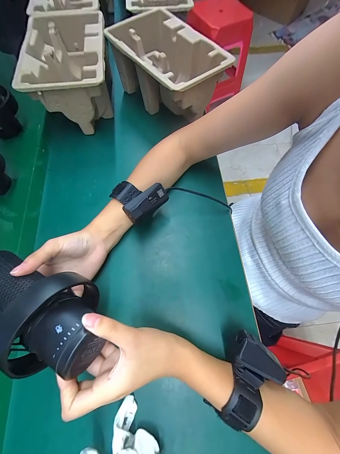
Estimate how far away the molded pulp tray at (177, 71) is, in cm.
40.7
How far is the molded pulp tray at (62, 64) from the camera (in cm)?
39.8
